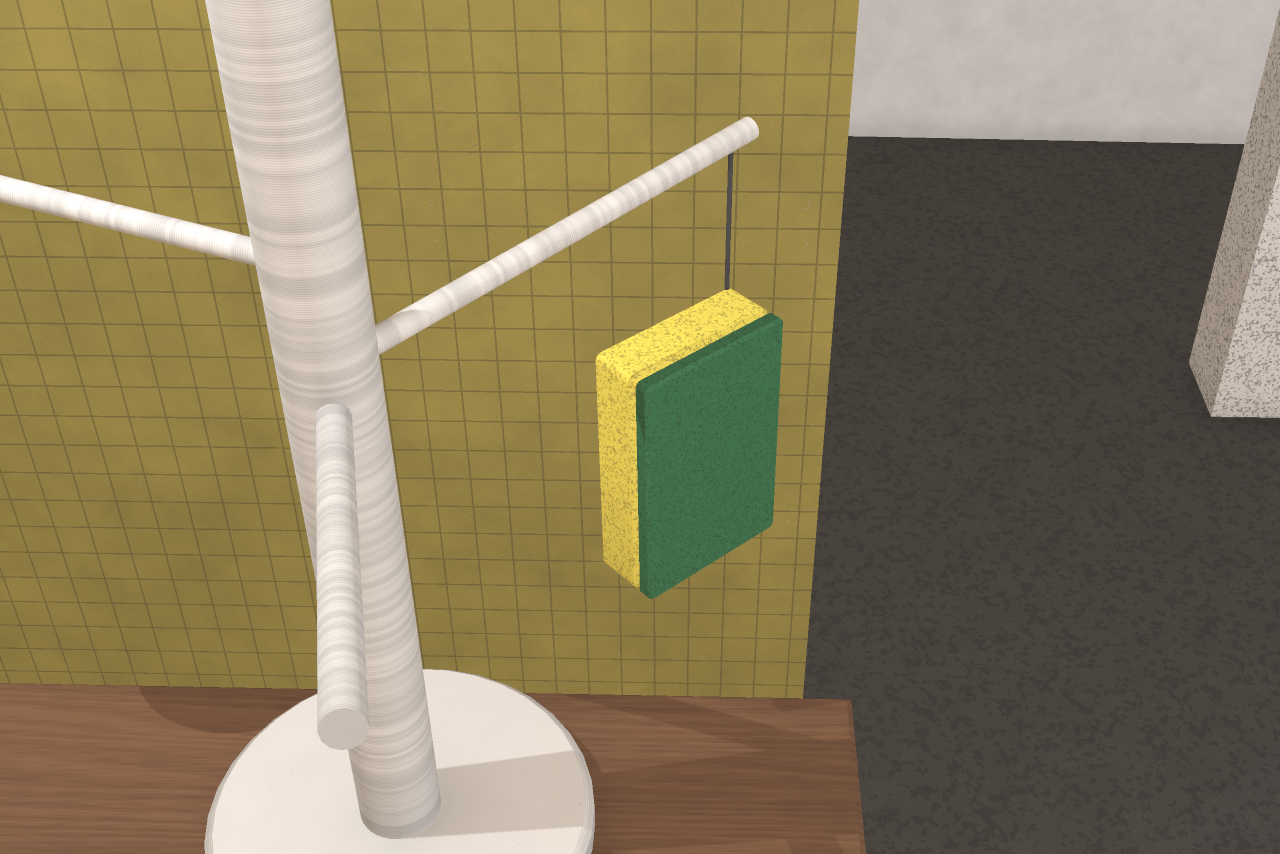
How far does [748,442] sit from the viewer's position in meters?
0.507

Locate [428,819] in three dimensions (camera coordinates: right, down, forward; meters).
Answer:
(-0.068, 0.127, 0.505)

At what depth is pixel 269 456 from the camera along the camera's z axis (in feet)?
2.756

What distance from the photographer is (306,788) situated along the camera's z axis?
0.520 m

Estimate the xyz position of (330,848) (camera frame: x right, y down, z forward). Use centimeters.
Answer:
(-9.9, 13.5, 50.1)

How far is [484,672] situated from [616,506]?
46.1 cm

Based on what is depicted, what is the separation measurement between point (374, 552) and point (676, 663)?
52.0 cm

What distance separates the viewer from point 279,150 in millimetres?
350

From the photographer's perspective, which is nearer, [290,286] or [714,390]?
[290,286]

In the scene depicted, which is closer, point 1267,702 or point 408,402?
point 408,402

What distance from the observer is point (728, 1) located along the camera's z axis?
0.673 meters

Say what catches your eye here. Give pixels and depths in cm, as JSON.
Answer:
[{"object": "sponge", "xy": [688, 439], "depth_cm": 48.4}]

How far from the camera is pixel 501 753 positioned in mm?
530

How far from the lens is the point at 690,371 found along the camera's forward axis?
469 mm

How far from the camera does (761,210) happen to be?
0.736m

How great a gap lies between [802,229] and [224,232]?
40.0 cm

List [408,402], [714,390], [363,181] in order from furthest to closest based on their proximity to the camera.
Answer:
[408,402], [363,181], [714,390]

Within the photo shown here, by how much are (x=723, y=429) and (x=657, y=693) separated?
47.9 cm
